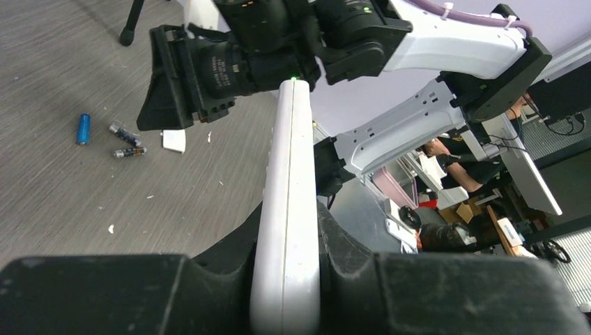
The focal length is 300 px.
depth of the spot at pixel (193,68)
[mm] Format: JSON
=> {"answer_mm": 298}
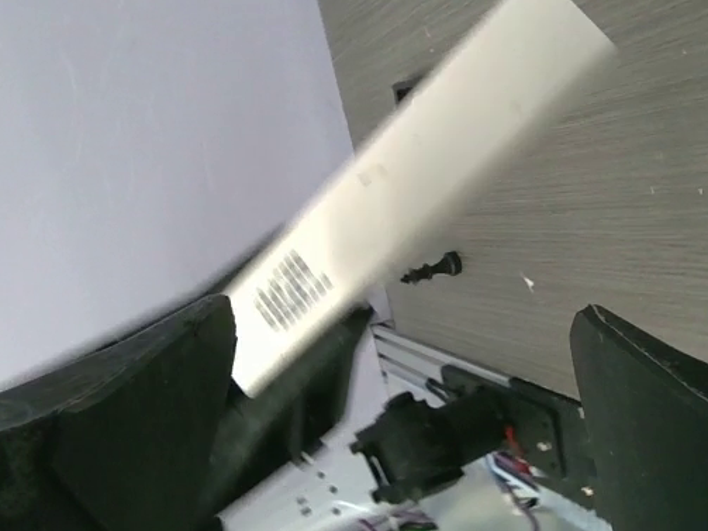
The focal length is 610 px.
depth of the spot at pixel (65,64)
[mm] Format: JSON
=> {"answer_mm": 744}
